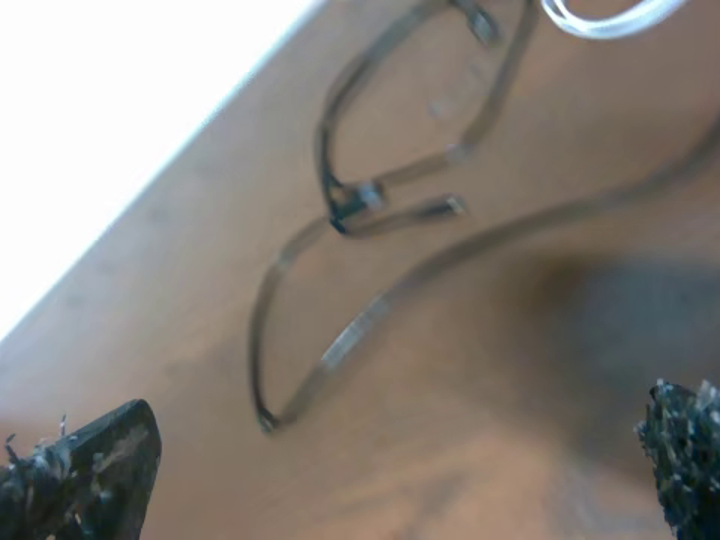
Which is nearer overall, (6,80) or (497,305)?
(497,305)

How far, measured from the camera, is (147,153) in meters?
0.654

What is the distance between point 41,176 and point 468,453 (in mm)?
662

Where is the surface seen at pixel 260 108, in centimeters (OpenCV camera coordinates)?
(-10.4, -17.0, 51.9)

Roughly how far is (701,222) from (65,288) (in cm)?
72.9

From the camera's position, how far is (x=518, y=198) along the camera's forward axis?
0.258 meters

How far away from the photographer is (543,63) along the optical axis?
0.937ft

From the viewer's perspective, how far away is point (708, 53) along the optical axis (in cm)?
22.0

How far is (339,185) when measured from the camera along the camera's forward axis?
0.370 metres

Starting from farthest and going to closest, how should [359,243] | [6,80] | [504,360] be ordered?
[6,80]
[359,243]
[504,360]

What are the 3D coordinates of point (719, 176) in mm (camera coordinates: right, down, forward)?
(152, -40, 195)

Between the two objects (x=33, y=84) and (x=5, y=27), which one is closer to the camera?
(x=5, y=27)

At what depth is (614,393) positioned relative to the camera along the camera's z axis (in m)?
0.189

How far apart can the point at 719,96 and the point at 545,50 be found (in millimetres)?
110

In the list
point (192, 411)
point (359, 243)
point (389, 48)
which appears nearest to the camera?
point (359, 243)

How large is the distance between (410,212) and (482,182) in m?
0.050

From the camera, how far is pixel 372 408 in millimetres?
265

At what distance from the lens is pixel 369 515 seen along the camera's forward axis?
0.784 feet

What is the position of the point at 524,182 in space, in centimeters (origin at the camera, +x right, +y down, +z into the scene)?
(9.0, -4.8, 26.0)

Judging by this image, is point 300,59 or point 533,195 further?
point 300,59

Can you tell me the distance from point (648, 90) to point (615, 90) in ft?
0.055

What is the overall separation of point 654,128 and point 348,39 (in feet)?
1.038

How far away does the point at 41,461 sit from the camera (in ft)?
0.238
